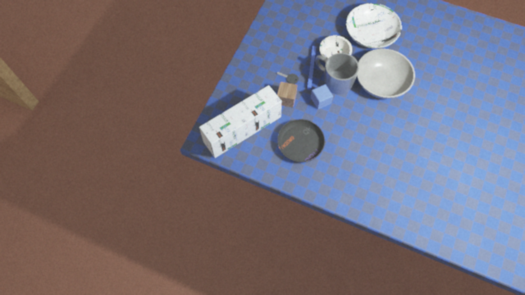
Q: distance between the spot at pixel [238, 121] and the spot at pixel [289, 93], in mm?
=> 145 millimetres
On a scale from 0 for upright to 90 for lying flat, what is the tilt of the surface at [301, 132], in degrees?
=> 90 deg
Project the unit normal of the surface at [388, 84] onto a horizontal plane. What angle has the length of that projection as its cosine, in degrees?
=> 90 deg
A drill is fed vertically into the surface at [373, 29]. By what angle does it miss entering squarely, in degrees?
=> 0 deg
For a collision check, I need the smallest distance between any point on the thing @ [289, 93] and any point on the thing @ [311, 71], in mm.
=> 28 millimetres
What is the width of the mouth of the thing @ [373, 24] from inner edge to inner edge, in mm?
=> 127 millimetres
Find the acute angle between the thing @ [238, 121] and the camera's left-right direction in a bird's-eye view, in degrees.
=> 35 deg
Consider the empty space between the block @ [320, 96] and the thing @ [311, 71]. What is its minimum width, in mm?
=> 18 millimetres
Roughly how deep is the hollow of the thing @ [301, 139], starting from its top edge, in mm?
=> 15 millimetres
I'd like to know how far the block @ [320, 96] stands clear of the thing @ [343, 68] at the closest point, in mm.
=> 7 millimetres
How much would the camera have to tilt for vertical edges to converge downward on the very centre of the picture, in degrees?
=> 25 deg
